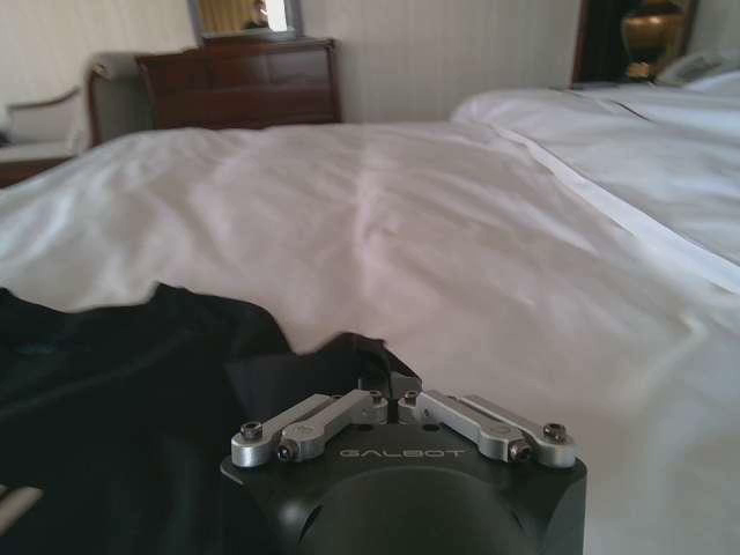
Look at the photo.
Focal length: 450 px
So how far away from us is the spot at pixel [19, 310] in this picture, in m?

0.406m

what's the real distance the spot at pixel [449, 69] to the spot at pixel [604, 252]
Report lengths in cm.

298.2cm

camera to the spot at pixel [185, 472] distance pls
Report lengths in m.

0.249m

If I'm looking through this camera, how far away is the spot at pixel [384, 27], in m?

2.968m

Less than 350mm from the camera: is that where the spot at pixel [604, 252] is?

nope

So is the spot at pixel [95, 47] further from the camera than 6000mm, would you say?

nope

